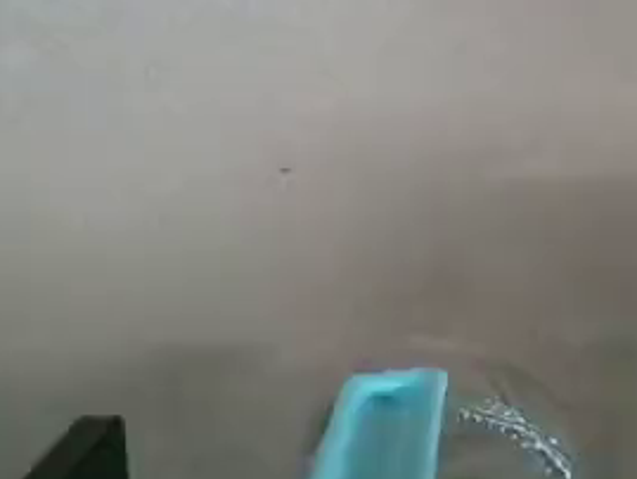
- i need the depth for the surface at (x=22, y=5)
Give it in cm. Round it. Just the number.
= 25
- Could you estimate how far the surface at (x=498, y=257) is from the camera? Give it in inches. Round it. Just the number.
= 9
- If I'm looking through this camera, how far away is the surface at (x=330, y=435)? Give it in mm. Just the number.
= 173
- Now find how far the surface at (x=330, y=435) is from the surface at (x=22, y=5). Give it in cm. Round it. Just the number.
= 15
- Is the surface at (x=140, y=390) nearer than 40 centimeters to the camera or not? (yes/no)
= yes
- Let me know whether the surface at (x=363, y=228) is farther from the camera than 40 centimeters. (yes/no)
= no
